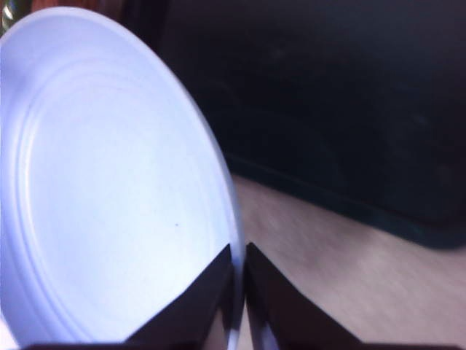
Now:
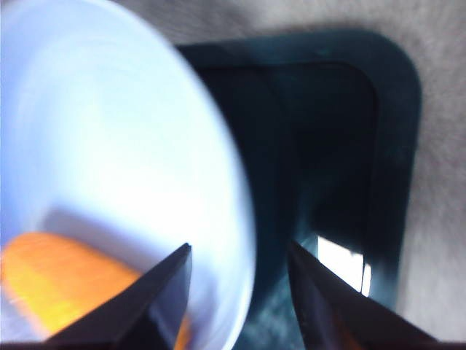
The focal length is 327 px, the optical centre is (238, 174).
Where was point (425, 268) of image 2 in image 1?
out of view
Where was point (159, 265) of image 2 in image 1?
on the gripper
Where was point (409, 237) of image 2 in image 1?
out of view
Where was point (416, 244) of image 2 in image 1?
out of view
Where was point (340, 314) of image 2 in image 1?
on the gripper
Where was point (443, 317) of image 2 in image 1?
out of view
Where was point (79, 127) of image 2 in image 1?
out of view
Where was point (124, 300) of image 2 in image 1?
on the gripper
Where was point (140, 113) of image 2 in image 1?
out of view
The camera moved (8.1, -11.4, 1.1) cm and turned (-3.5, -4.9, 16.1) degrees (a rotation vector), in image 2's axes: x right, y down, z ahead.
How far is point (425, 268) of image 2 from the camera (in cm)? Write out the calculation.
In image 1: out of view, so can't triangulate
Depth by eye ≈ 11.8 cm
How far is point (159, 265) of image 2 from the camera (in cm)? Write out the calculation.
In image 1: it moves with the camera, so can't triangulate
Depth by eye ≈ 10.2 cm
